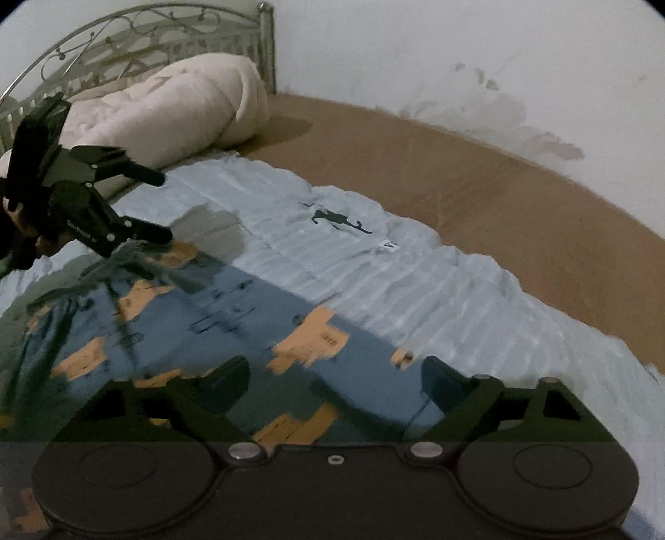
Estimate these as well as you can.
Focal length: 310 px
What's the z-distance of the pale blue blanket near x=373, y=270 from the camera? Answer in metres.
0.300m.

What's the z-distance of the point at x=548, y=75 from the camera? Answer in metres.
0.592m.

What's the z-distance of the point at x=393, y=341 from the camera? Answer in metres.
0.234m.

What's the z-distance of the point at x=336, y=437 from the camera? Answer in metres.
0.178m.

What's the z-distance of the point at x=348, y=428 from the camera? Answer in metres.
0.182m.

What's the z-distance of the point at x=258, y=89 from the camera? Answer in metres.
0.647m.

